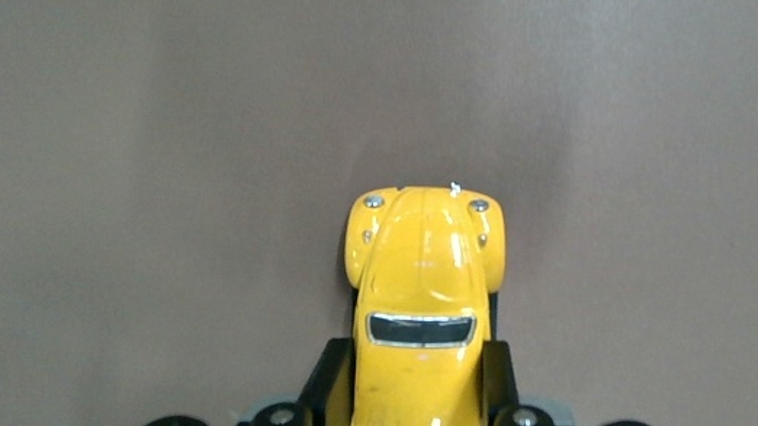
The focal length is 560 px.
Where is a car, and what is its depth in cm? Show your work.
Pixel: (420, 355)
Edges: (353, 348), (484, 350)
Span in pixels = sqrt((484 - 353)^2 + (350 - 348)^2) = 131 px
Physical span ≈ 3.4 cm
Distance from the camera = focal length * physical span / span in pixels = 560 * 3.4 / 131 = 14.5 cm
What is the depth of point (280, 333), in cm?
18.1
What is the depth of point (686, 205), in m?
0.186
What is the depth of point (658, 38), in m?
0.186
